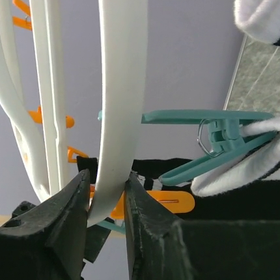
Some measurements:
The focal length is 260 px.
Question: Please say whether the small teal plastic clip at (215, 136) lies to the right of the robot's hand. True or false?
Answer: True.

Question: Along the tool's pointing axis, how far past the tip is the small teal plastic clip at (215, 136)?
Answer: About 2cm.

